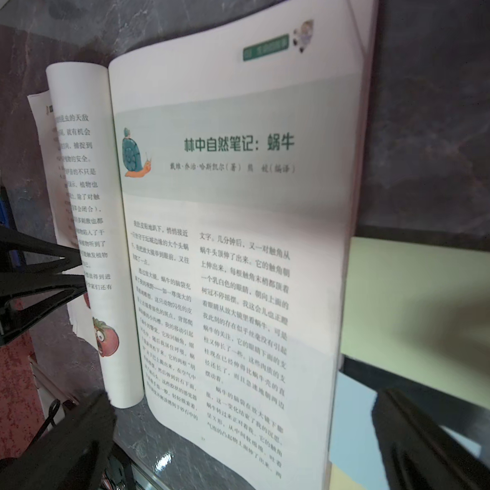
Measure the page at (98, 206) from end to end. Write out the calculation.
Actual size ≈ 26.4 cm
Edge pixels: (75, 62), (130, 405)
Apparent size = √((130 - 75)² + (405 - 62)²) = 347 px
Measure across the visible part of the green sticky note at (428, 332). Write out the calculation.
Actual size ≈ 5.5 cm
Edge pixels: (418, 382), (447, 247)
Apparent size = √((447 - 418)² + (382 - 247)²) = 138 px
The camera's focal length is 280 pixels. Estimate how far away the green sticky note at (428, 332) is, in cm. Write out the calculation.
Distance = focal length · actual size / apparent size = 280 · 5.5 / 138 = 11.2 cm
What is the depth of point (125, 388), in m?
0.26
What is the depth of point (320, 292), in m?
0.13
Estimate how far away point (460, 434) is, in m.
0.11
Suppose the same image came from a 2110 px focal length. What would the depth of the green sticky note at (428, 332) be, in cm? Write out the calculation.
Distance = focal length · actual size / apparent size = 2110 · 5.5 / 138 = 84.1 cm
